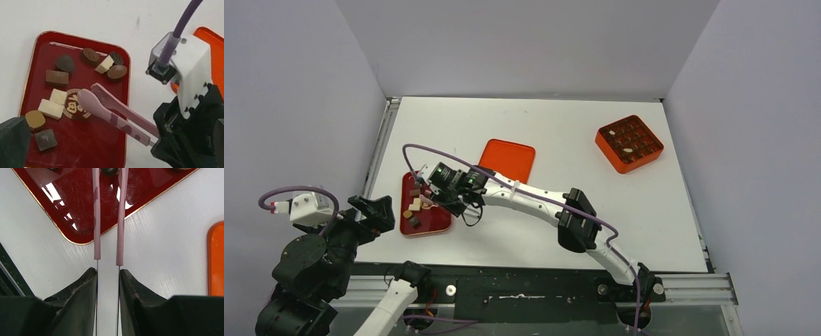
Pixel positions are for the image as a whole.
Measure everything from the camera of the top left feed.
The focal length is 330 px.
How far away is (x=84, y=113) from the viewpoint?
53.7cm

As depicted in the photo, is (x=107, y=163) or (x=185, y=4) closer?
(x=107, y=163)

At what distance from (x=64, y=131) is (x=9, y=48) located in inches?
6.76

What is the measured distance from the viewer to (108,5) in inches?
26.09

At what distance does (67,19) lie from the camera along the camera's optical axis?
2.032 feet

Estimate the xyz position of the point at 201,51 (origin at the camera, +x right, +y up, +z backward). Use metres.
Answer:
(0.089, 0.031, -0.320)

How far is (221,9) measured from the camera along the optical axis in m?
0.753

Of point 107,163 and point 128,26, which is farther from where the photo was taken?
point 128,26

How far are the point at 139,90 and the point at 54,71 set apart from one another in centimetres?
15.4

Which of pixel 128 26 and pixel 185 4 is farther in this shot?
pixel 185 4

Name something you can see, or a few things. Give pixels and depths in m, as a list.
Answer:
- red tray (87,156): 0.507 m

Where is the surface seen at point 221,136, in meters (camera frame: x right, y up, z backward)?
(0.046, -0.022, -0.134)

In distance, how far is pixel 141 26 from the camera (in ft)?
2.167

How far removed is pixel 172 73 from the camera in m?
0.310

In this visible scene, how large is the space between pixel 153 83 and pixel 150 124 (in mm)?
168

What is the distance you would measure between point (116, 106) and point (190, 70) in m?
0.180

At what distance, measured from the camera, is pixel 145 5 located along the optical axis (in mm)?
690

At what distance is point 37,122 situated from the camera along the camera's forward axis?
1.609 ft
